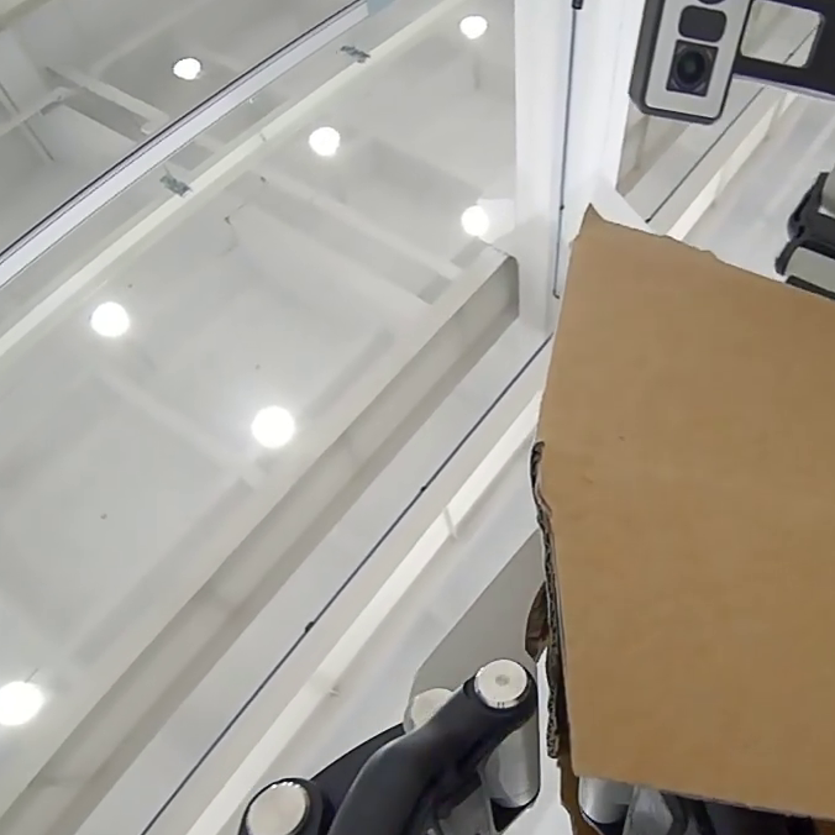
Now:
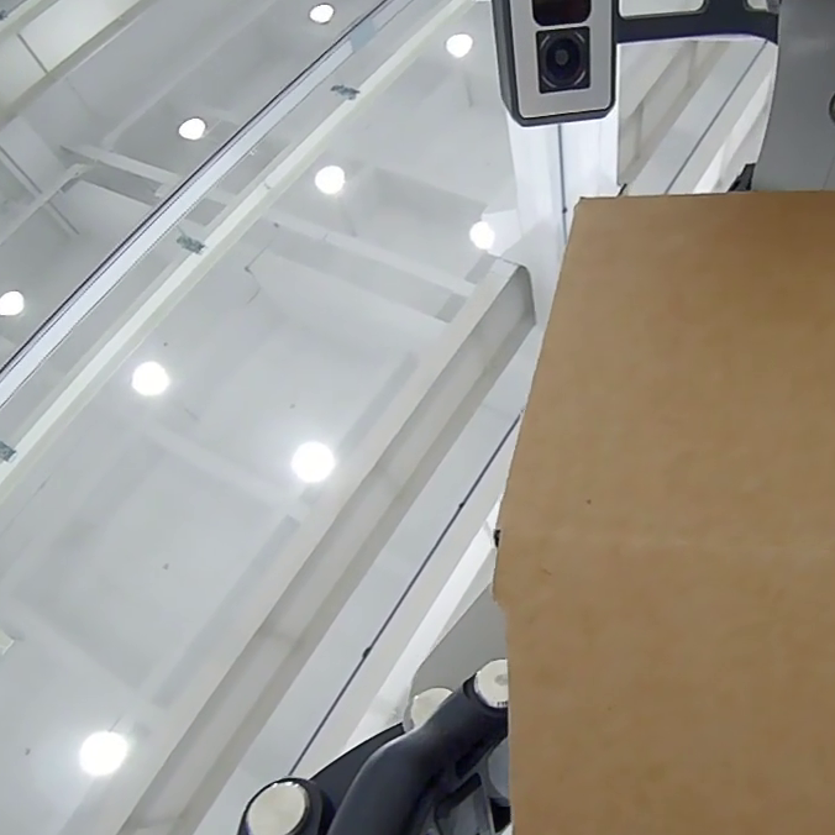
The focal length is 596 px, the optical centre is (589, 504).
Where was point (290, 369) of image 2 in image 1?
[261, 328]
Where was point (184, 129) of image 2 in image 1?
[179, 67]
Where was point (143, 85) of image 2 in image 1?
[143, 17]
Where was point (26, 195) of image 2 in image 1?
[3, 112]
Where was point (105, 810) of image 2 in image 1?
[14, 763]
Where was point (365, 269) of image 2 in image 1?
[350, 237]
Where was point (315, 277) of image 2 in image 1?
[298, 237]
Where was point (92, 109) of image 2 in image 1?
[85, 34]
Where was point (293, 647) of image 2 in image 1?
[231, 614]
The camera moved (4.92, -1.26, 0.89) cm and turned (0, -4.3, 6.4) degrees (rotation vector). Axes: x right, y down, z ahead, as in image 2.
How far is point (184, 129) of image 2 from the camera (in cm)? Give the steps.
Same point in image 1: (179, 67)
Lens distortion: too large to triangulate
Estimated depth ≈ 385.2 cm
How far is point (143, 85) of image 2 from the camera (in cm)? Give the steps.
Same point in image 1: (143, 17)
Lens distortion: too large to triangulate
Estimated depth ≈ 388.0 cm
